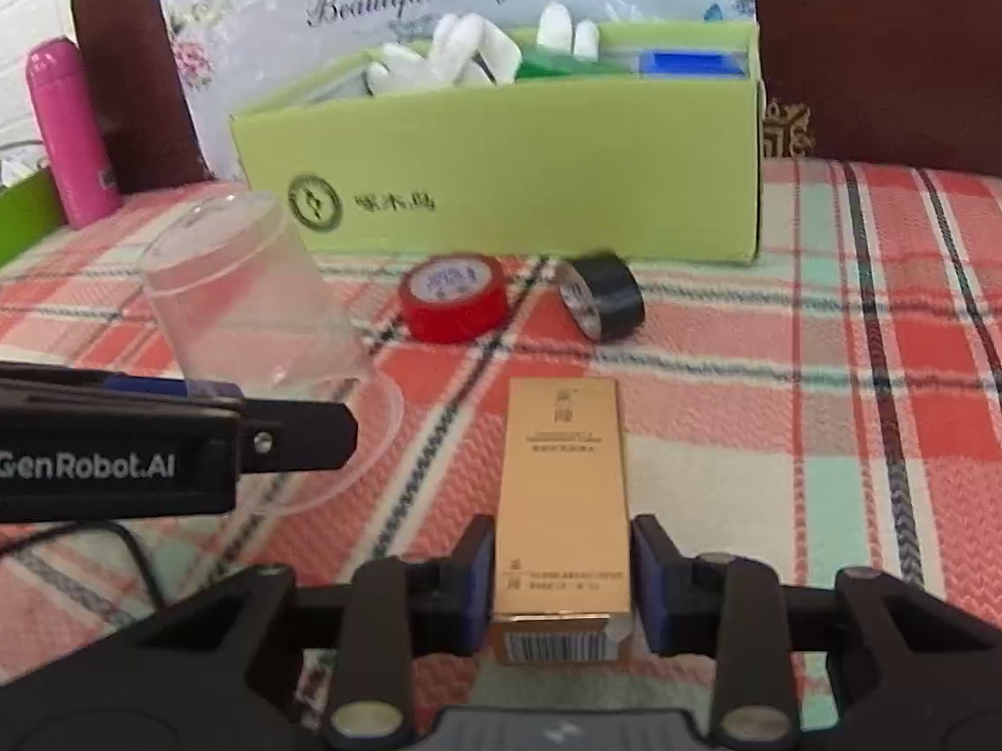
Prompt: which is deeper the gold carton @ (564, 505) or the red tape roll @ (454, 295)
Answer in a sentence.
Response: Given the gold carton @ (564, 505) and the red tape roll @ (454, 295), the farther one from the lens is the red tape roll.

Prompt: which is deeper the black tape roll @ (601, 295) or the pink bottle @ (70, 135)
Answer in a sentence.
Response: Given the black tape roll @ (601, 295) and the pink bottle @ (70, 135), the farther one from the lens is the pink bottle.

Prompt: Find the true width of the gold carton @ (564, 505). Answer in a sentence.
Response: The gold carton @ (564, 505) has a width of 2.6 cm.

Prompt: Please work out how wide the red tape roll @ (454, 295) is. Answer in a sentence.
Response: Side to side, the width of the red tape roll @ (454, 295) is about 4.5 cm.

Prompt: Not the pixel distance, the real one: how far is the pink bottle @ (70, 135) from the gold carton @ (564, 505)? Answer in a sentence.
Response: In the real scene, the pink bottle @ (70, 135) and the gold carton @ (564, 505) are separated by 64.4 cm, point to point.

